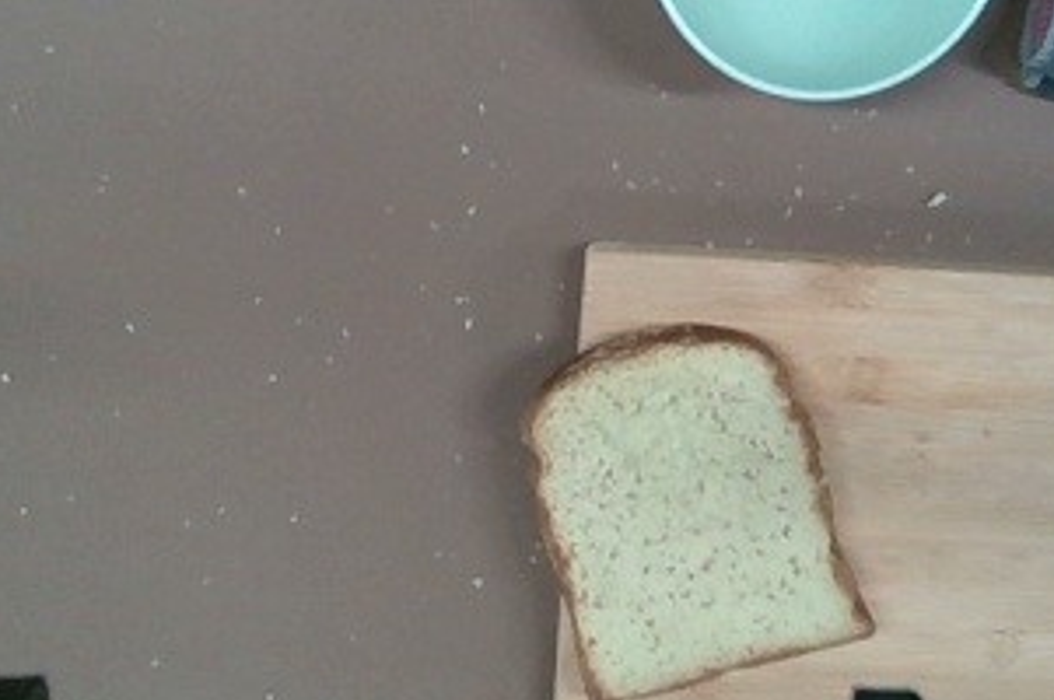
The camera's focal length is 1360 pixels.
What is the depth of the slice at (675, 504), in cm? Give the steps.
Actual span: about 10.6 cm
Edge pixels: (549, 540), (822, 464)
Span in the image = sqrt((822 - 549)^2 + (540 - 464)^2) = 283 px
Distance from the camera = focal length * actual span / span in the image = 1360 * 10.6 / 283 = 50.9 cm
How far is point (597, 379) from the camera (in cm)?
49.7
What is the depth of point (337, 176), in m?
0.511
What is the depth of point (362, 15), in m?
0.497
